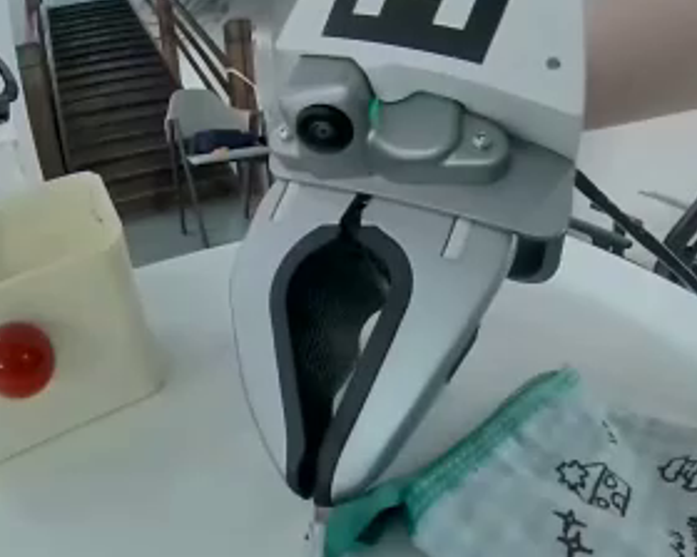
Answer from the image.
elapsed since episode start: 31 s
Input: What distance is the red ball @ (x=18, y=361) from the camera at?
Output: Approximately 10.8 cm
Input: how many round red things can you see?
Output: There is one round red thing.
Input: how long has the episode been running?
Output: It has been running for 31 seconds.
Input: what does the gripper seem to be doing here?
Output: It seems to be picking up or handling a printed cloth on the white table.
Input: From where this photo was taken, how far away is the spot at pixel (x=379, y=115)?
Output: Approximately 12.0 cm
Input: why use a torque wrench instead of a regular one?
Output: It lets you tighten a bolt to a set torque so you don't over- or under-tighten it.
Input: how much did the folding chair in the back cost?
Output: Can't tell from a photo.
